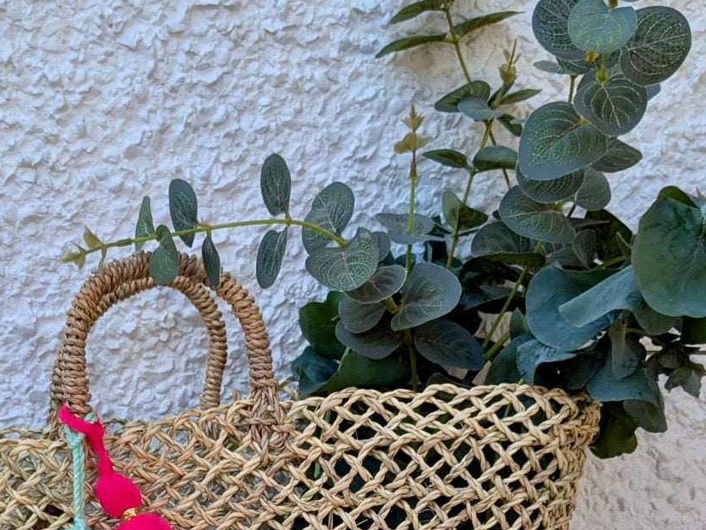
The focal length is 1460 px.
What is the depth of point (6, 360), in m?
0.96
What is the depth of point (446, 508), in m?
0.80
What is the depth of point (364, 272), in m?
0.79
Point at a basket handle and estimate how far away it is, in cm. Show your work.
Position in the image: (200, 295)
Edge pixels: (67, 315), (271, 356)
Apparent size = √((271 − 67)² + (356 − 315)²) = 208 px
Physical size ≈ 11.6 cm
Distance = focal length × physical size ÷ apparent size = 1460 × 11.6 ÷ 208 = 81.4 cm
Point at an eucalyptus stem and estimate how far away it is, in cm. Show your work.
Position in the image: (210, 229)
Edge pixels: (65, 256), (348, 239)
Apparent size = √((348 − 65)² + (256 − 239)²) = 284 px
Physical size ≈ 15.8 cm
Distance = focal length × physical size ÷ apparent size = 1460 × 15.8 ÷ 284 = 81.2 cm
